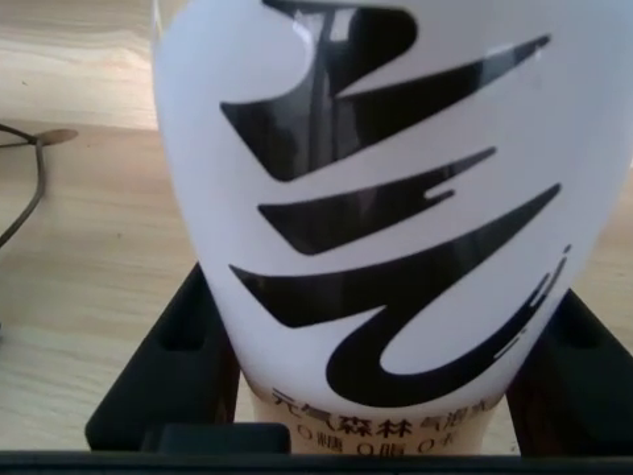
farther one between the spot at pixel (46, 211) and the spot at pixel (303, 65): the spot at pixel (46, 211)
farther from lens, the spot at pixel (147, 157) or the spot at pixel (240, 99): the spot at pixel (147, 157)
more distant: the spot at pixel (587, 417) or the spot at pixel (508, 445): the spot at pixel (508, 445)
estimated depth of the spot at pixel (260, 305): 6.9 cm
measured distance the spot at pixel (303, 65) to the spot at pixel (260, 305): 3.7 cm
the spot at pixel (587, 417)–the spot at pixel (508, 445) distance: 12.9 cm
